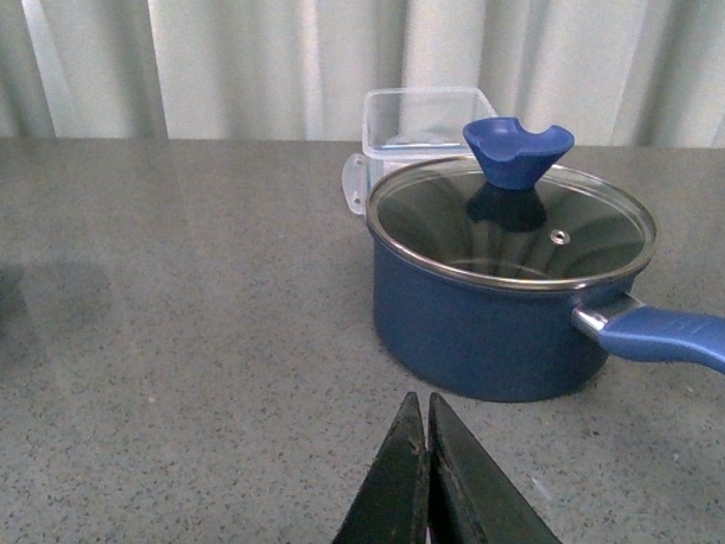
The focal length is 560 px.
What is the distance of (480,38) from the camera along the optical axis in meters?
0.655

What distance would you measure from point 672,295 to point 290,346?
0.298m

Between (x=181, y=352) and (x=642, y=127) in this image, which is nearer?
(x=181, y=352)

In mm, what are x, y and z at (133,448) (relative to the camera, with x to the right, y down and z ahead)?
(-124, 96, 297)

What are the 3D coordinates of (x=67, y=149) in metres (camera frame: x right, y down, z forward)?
(-0.379, -0.157, 0.712)

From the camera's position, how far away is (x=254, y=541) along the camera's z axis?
0.251 meters

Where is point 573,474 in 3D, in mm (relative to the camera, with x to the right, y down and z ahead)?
(110, 106, 285)

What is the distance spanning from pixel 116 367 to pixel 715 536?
1.127 feet

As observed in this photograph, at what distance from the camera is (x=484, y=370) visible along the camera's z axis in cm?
31.3

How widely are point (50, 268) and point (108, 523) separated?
0.892ft

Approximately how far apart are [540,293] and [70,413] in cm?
27.1

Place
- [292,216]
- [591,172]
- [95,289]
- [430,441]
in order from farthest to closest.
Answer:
[591,172]
[292,216]
[95,289]
[430,441]

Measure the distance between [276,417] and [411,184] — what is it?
17.2 centimetres

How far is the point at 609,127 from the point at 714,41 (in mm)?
150

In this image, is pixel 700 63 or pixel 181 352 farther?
pixel 700 63

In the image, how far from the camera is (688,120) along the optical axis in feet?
2.374

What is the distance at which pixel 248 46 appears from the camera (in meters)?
0.685

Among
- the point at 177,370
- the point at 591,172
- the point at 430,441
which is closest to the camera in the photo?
the point at 430,441

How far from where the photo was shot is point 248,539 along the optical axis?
0.252 meters

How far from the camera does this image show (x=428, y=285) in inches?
11.71

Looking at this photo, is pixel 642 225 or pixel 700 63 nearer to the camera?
pixel 642 225

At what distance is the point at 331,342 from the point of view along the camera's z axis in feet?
1.237

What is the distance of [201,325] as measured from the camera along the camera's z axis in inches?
15.41
